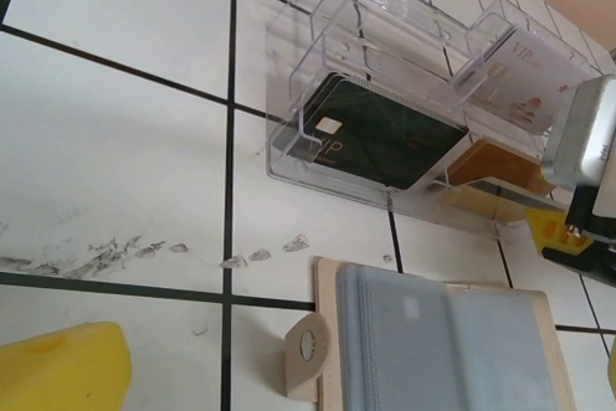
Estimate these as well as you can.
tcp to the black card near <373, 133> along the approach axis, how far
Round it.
0.17 metres
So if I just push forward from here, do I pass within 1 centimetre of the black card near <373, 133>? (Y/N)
N
